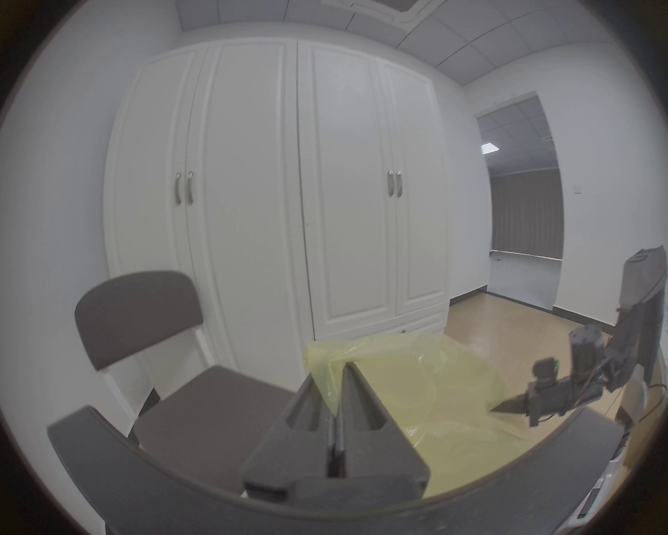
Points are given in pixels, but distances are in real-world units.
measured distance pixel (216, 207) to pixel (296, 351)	24.1 in
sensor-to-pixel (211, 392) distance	15.5 in
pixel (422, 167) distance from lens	29.0 in
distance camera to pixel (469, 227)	66.6 in
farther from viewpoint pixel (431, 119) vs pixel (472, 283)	Pixel (472, 283)
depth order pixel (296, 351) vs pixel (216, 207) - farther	Pixel (296, 351)
